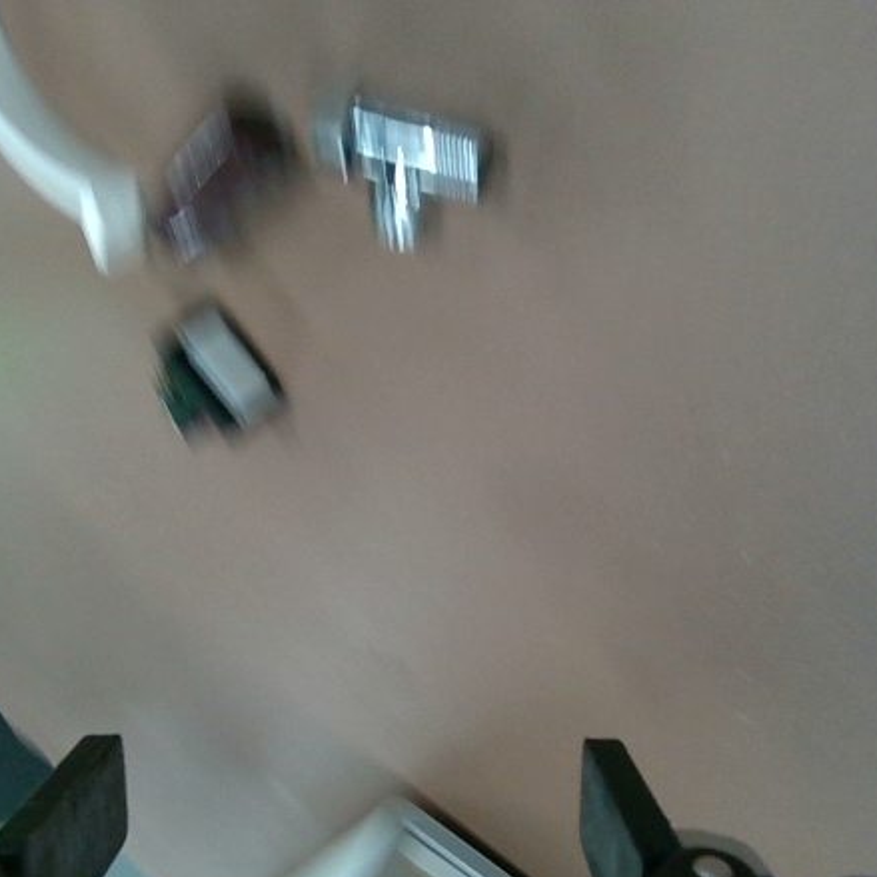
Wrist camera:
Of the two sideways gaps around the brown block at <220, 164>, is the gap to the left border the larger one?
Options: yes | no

no

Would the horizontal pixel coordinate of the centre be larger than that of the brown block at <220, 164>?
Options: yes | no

yes

